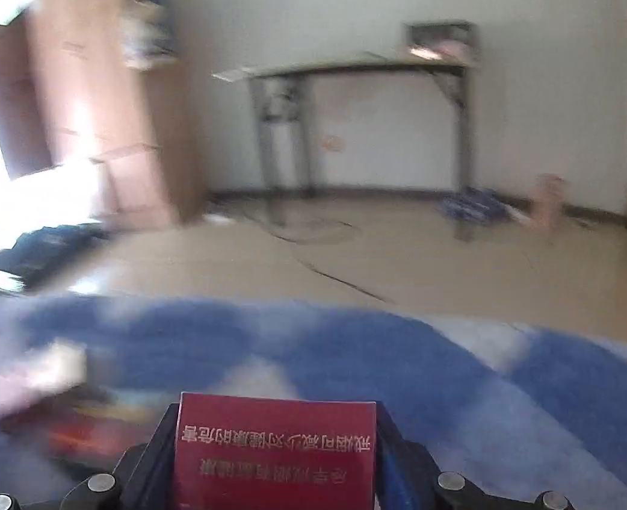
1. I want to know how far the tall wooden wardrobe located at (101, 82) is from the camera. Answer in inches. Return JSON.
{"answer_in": 62.4}
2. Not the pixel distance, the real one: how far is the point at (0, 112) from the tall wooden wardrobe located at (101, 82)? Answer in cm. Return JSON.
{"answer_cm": 98.6}
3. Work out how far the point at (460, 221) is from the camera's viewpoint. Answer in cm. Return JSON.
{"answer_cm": 156.4}
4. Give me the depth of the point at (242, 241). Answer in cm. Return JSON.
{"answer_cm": 171.1}
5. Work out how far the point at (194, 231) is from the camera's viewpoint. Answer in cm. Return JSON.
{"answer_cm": 188.0}
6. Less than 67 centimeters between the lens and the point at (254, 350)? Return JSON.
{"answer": true}
